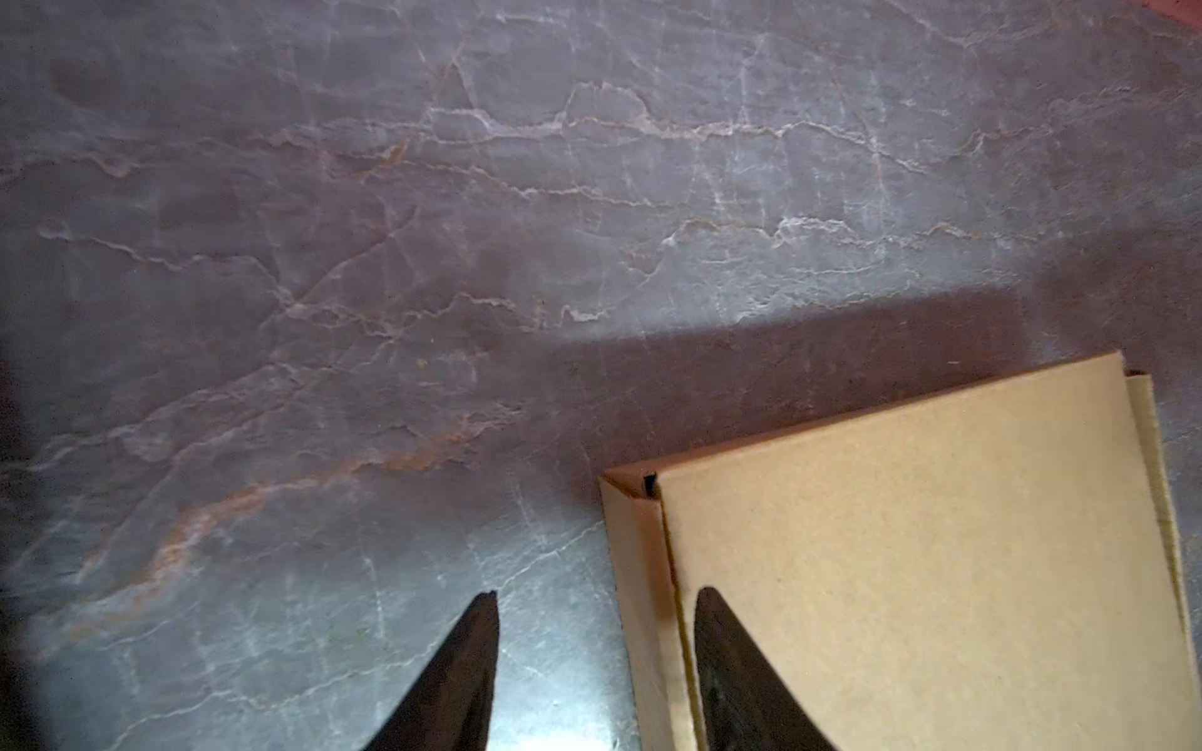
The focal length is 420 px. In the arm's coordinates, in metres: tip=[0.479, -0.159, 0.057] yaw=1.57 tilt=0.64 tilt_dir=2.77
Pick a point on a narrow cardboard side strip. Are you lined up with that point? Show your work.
Narrow cardboard side strip: at (631, 514)
Spot straight below the gripper: (556, 559)
Gap right in the image ≈ 0.013 m
Gap up in the image ≈ 0.018 m
Image right, in the arm's axes = (cos(yaw), sin(yaw)) = (cos(1.57), sin(1.57)) = (0.001, 1.000)
Image up, in the arm's axes = (-sin(yaw), cos(yaw)) = (-1.000, 0.001)
Move = gap right · image right + gap up · image up = 0.013 · (0.001, 1.000) + 0.018 · (-1.000, 0.001) = (-0.018, 0.013) m
Target = tip + move = (0.479, -0.159) + (-0.018, 0.013) = (0.461, -0.146) m
Distance to move = √((-0.018)² + 0.013²) = 0.022 m
Lined up (within 0.02 m)? 0.022 ≥ 0.02, so no
